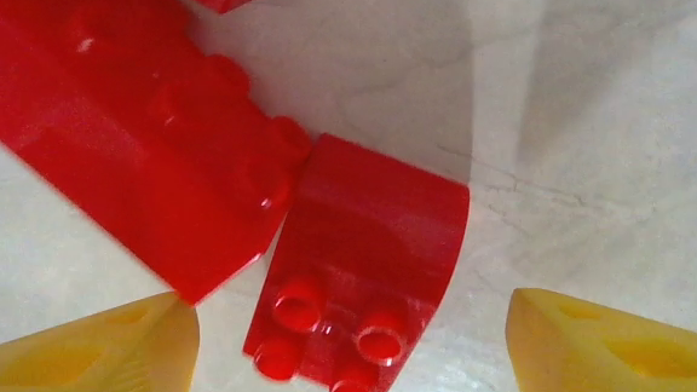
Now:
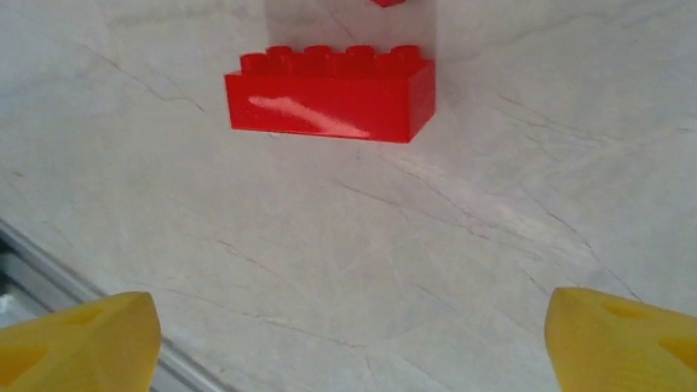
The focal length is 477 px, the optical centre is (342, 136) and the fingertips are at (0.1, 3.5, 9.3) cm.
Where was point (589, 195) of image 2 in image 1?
[576, 281]
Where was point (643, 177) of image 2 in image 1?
[660, 254]
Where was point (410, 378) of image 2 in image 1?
out of view
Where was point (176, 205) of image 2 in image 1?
out of view
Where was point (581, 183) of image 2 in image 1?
[565, 265]
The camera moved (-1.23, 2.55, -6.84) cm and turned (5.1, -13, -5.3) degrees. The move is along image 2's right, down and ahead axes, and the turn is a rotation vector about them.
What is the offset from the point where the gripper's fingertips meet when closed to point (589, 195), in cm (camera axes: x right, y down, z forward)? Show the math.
Match in image 1: (576, 281)
Lens distortion: small
Corrected for the turn = (576, 281) rotated by (-5.1, 13, 5.3) degrees = (722, 387)
Disparity in y = 387 - 195 = 192 px
Pixels from centre = 387 - 136 = 251 px
Depth = (focal length · move down - pixels from centre · move ahead) / disparity = (477 · 2.55 - 251 · (-6.84)) / 192 = (1216.35 - (-1716.84)) / 192 = 2933.19 / 192 = 15.3 cm
Right of the camera = (x - centre x) · depth / focal length = (589 - 342) · 15.3 / 477 = 7.9 cm
Down from the camera = (y - centre y) · depth / focal length = (195 - 136) · 15.3 / 477 = 1.9 cm
Offset = (right, down, depth) - fingertips = (7.9, 1.9, 15.3) - (0.1, 3.5, 9.3) = (7.8, -1.6, 6.0) cm
Would the fingertips close on that exact spot? no
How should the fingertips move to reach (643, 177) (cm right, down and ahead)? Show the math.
Match in image 1: (660, 254)
Lens distortion: small
Corrected for the turn = (660, 254) rotated by (-5.1, 13, 5.3) degrees = (845, 374)
Disparity in x = 845 - 643 = 202 px
Pixels from centre = 845 - 342 = 503 px
Depth = (focal length · move right - pixels from centre · move ahead) / disparity = (477 · (-1.23) - 503 · (-6.84)) / 202 = (-586.71 - (-3440.52)) / 202 = 2853.81 / 202 = 14.1 cm
Right of the camera = (x - centre x) · depth / focal length = (643 - 342) · 14.1 / 477 = 8.9 cm
Down from the camera = (y - centre y) · depth / focal length = (177 - 136) · 14.1 / 477 = 1.2 cm
Offset = (right, down, depth) - fingertips = (8.9, 1.2, 14.1) - (0.1, 3.5, 9.3) = (8.8, -2.3, 4.8) cm
Would the fingertips close on that exact spot? no
